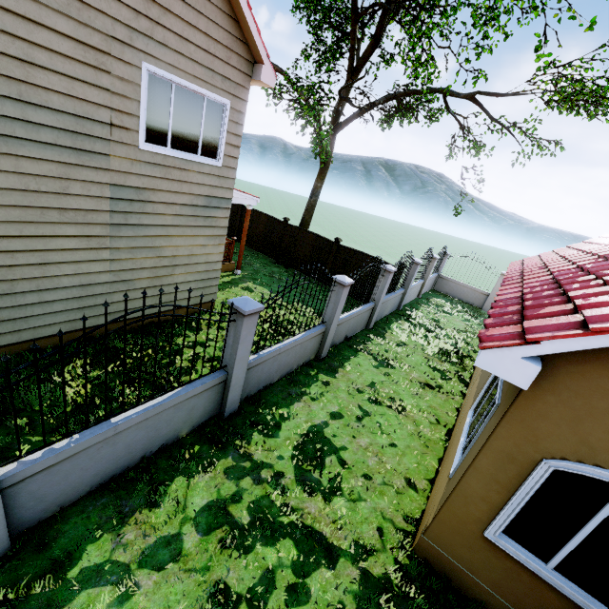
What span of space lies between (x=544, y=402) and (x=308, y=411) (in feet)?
14.0

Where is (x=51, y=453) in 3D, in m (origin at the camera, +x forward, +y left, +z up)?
(3.36, 2.79, -1.64)

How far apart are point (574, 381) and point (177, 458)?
5211 millimetres

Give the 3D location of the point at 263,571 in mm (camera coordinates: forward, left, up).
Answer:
(3707, 504, -3249)

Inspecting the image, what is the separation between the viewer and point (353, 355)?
9.06 metres

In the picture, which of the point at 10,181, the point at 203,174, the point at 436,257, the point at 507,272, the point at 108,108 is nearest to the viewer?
the point at 10,181

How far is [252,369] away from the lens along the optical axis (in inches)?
236

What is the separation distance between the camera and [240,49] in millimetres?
6535

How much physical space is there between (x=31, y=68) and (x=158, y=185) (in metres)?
2.39

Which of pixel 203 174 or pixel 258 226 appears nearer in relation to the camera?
pixel 203 174

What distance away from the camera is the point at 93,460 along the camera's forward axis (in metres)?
3.85

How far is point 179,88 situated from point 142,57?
80 centimetres

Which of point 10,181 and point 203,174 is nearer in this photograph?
point 10,181

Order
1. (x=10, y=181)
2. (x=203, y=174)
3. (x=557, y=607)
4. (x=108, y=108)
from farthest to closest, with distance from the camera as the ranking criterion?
(x=203, y=174), (x=108, y=108), (x=10, y=181), (x=557, y=607)

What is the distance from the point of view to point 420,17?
374 inches

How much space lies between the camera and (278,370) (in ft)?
22.7

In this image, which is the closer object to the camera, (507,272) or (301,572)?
(301,572)

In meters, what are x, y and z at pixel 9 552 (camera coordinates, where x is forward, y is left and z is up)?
(3.28, 3.18, -2.67)

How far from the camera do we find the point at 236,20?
20.4 feet

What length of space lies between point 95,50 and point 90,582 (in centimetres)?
718

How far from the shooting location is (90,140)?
520cm

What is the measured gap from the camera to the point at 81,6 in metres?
4.44

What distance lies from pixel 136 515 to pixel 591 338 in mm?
5387
